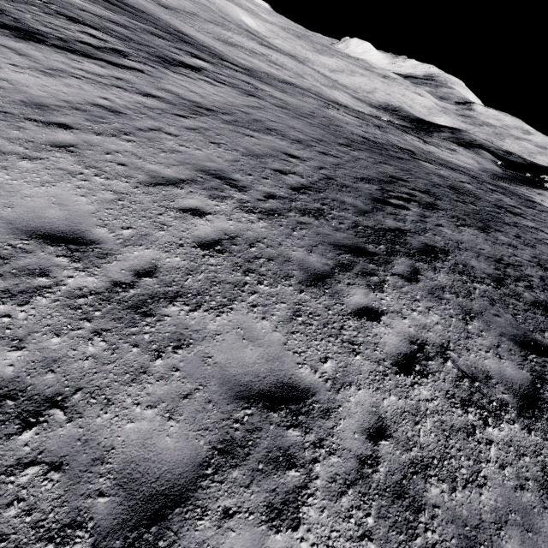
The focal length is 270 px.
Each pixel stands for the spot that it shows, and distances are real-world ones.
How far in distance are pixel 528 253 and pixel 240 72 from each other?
20041 millimetres

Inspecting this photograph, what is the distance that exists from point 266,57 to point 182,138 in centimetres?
7194

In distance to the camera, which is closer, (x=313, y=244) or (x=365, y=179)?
(x=313, y=244)

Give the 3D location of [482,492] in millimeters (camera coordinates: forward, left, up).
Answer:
(3463, -2635, -2765)

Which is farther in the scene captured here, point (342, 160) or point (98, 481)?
point (342, 160)

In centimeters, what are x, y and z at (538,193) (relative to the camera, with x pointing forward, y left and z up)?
(2614, -2520, 764)

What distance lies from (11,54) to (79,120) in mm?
4266

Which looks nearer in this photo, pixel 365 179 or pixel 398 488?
pixel 398 488

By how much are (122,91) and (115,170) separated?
5.56 m

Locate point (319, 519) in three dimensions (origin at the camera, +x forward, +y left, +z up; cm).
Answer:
(284, -48, -254)

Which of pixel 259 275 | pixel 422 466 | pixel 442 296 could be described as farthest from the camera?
pixel 442 296

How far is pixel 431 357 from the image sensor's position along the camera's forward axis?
15.7 ft

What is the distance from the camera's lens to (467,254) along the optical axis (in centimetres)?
835

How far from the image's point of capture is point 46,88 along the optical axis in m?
7.68

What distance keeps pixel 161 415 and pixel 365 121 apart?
28.2m

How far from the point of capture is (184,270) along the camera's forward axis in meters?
4.74

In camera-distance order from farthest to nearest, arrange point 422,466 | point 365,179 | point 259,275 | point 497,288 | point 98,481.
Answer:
point 365,179 → point 497,288 → point 259,275 → point 422,466 → point 98,481

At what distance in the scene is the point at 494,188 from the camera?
1906cm

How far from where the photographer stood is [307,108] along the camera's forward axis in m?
18.9

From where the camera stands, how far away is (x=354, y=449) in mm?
3430

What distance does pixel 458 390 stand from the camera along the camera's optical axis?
4.45 metres

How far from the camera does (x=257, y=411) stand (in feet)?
11.3

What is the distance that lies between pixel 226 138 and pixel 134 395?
8.82m
